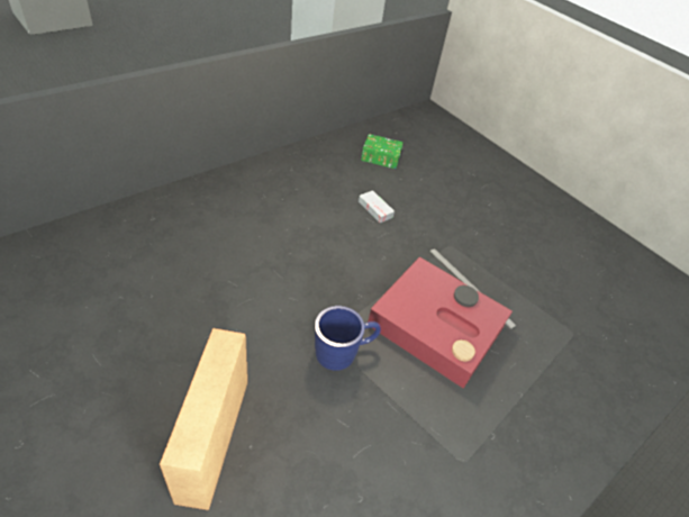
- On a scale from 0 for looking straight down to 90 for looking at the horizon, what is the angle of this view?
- Roughly 44°
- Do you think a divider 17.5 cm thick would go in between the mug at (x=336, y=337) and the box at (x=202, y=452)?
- No
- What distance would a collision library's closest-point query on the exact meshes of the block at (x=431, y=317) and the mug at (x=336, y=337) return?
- Roughly 2.6 cm
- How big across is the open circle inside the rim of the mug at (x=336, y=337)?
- Roughly 7.6 cm
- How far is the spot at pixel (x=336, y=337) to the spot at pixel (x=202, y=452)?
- Roughly 36.5 cm
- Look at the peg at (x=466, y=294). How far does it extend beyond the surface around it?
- Roughly 0.9 cm
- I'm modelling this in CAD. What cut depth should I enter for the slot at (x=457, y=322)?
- Roughly 1.0 cm
